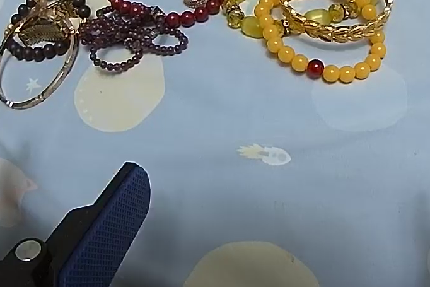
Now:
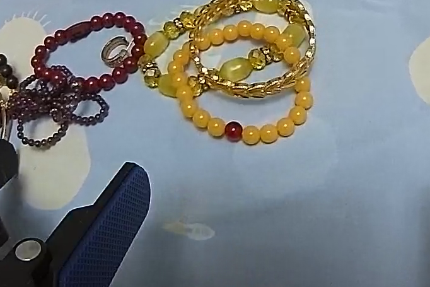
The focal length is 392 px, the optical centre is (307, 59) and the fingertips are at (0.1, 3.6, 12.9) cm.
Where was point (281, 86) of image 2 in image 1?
[362, 33]
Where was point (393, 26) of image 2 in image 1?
out of view
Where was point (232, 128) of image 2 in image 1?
[315, 65]
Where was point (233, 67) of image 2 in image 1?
[315, 16]
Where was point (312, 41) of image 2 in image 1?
[389, 1]
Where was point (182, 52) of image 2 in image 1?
out of view
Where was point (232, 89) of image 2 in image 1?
[318, 31]
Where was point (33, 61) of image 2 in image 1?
out of view
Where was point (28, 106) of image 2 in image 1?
[100, 34]
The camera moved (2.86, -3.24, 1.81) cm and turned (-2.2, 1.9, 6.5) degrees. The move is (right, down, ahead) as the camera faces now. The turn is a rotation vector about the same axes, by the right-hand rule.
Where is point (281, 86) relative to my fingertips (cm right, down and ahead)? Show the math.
Match in image 1: (362, 33)
Lens distortion: small
Corrected for the turn = (362, 33) rotated by (2.2, -1.9, -6.5) degrees = (345, 13)
Parallax in y = 13 - 86 = -73 px
Pixels from centre = 13 - 59 = -46 px
Depth = (focal length * move down - pixels from centre * move ahead) / parallax = (392 * (-3.24) - (-46) * 1.81) / (-73) = (-1270.08 - (-83.26)) / (-73) = -1186.82 / (-73) = 16.3 cm
Right of the camera = (x - centre x) * depth / focal length = (281 - 307) * 16.3 / 392 = -1.1 cm
Down from the camera = (y - centre y) * depth / focal length = (86 - 59) * 16.3 / 392 = 1.1 cm
From the fingertips = (right, down, depth) - fingertips = (-1.1, 1.1, 16.3) - (0.1, 3.6, 12.9) = (-1.2, -2.5, 3.4) cm
Between the fingers? no
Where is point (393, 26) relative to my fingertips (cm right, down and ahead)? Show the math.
Match in image 1: out of view, so can't triangulate
Estimated depth ~ 19.2 cm
Right of the camera = (x - centre x) * depth / focal length = (393 - 307) * 19.2 / 392 = 4.2 cm
Down from the camera = (y - centre y) * depth / focal length = (26 - 59) * 19.2 / 392 = -1.6 cm
From the fingertips = (right, down, depth) - fingertips = (4.2, -1.6, 19.2) - (0.1, 3.6, 12.9) = (4.1, -5.2, 6.3) cm
Between the fingers? no
